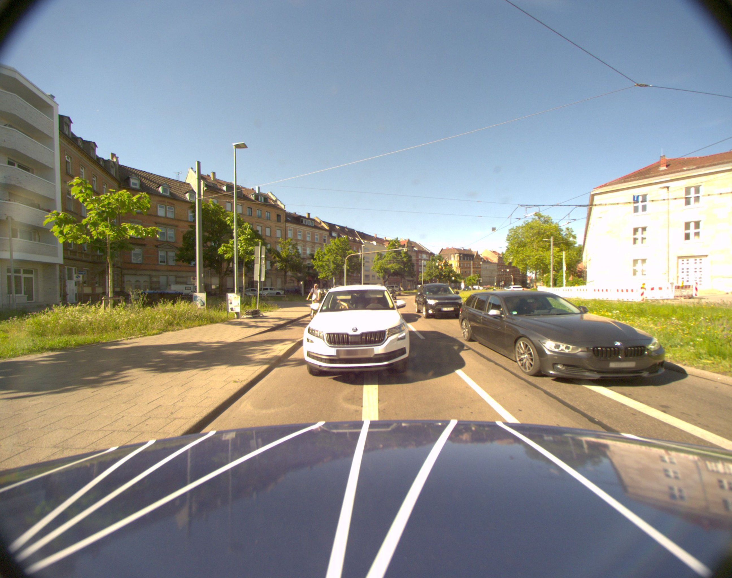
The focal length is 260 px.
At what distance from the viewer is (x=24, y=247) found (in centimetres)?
2032

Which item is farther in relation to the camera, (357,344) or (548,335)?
(548,335)

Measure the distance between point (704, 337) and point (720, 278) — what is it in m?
33.2

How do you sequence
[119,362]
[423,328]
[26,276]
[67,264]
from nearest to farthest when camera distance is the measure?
[119,362] → [423,328] → [26,276] → [67,264]

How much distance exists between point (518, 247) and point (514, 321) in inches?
2571

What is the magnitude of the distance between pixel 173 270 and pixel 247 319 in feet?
119

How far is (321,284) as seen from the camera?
64624 mm

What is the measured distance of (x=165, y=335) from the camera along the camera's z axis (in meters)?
8.46

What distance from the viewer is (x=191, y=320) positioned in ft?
33.9

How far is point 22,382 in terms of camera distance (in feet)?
14.3

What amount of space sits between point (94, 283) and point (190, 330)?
31.3m

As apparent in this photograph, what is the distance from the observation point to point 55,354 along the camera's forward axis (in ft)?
19.7

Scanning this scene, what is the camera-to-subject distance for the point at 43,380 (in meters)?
4.46

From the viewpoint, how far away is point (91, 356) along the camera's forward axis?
5.95m

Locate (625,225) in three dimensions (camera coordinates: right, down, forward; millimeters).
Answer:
(29141, -7481, 28975)

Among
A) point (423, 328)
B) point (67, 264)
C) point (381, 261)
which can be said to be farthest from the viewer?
point (381, 261)

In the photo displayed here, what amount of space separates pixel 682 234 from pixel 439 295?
3182 cm

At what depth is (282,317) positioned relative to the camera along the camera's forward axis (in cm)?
1469

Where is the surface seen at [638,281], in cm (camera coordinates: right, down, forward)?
(3003, -113, 2843)

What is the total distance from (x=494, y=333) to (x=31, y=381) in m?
8.42

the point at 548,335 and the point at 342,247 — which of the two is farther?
the point at 342,247

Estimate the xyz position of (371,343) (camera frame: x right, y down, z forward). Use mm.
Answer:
(66, 785, 3936)

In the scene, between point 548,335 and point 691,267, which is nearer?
point 548,335
